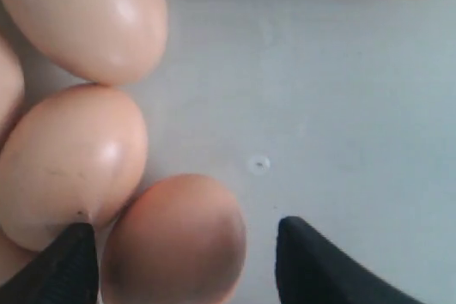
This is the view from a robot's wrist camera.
**Question:** how far is the brown egg at (174, 255) off the gripper centerline, left or right? (in metres)
**Answer:** 0.003 metres to the left

**Question:** The brown egg at (174, 255) is how far from the camera? (in metres)
**Answer:** 0.114 metres

